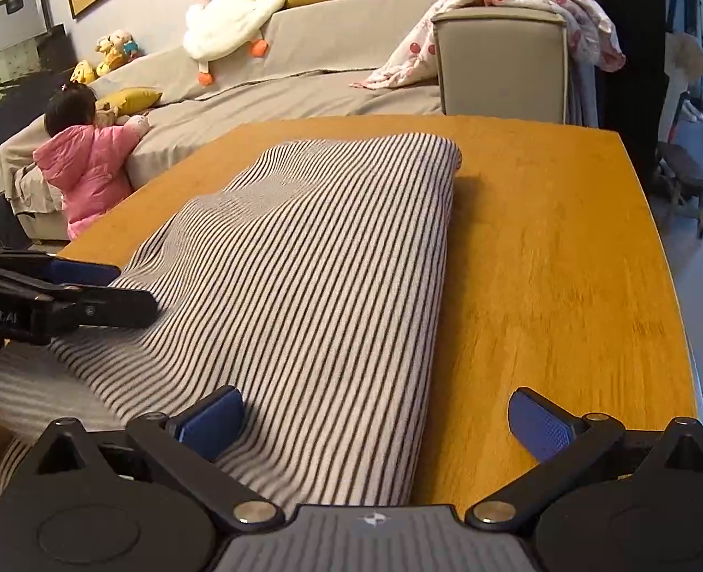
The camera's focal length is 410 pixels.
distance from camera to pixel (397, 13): 44 inches
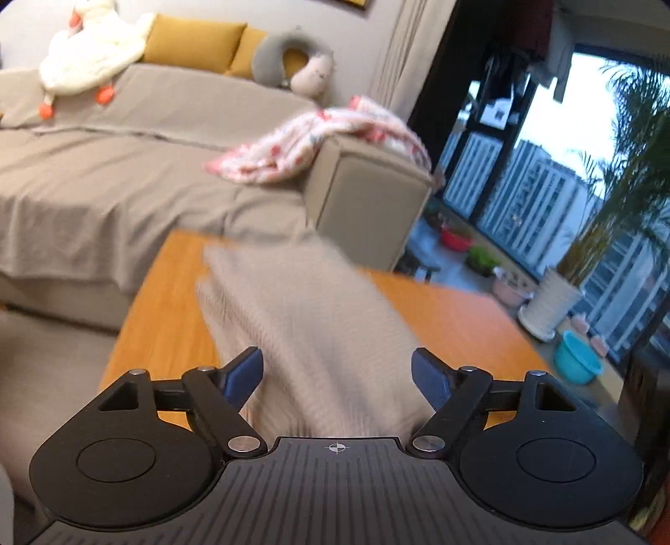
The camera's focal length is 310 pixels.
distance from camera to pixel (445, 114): 43 inches
